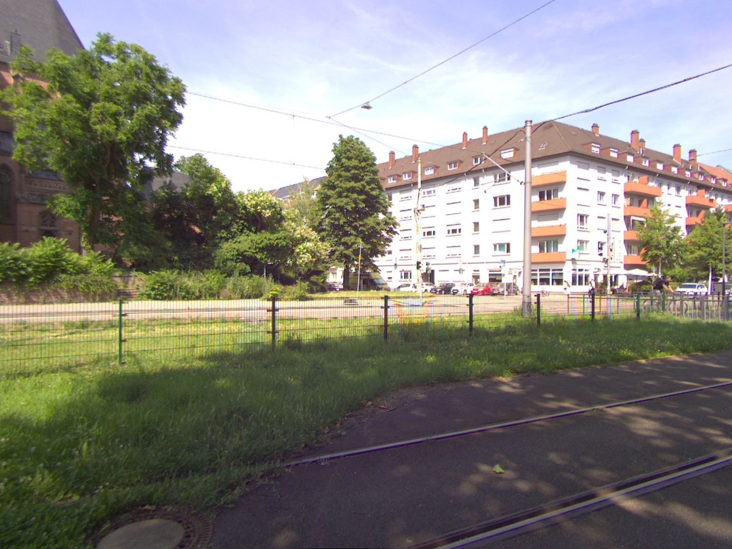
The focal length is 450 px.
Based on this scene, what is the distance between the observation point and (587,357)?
26.7 ft

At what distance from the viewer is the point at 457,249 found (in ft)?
202

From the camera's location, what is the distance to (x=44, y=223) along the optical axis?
38.7m

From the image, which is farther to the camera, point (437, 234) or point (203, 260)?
point (437, 234)

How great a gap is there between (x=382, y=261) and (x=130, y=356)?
63.5 metres

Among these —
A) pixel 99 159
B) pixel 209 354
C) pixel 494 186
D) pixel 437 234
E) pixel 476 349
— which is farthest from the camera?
pixel 437 234

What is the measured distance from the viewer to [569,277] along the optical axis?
51.7 meters

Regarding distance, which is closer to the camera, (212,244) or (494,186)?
(212,244)

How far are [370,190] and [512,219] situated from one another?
65.7 feet

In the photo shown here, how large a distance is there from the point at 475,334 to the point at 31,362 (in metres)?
8.63

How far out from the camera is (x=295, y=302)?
91.6 ft

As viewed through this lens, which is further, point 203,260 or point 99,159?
point 203,260

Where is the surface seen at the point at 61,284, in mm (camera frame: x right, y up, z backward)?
(-17045, -554, -24536)

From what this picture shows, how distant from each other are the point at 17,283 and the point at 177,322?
49.8 ft

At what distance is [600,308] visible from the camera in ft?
54.4

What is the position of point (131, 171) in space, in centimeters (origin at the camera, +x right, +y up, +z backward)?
(-1524, 642, -2864)

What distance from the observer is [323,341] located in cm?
917

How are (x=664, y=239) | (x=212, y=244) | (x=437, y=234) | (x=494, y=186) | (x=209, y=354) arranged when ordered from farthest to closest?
(x=437, y=234), (x=494, y=186), (x=664, y=239), (x=212, y=244), (x=209, y=354)

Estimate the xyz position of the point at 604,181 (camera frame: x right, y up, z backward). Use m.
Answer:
(28.65, 10.72, -55.71)

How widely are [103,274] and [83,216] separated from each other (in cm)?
769

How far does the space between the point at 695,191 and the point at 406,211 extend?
1660 inches

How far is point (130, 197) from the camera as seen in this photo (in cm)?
3206

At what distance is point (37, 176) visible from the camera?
128 ft
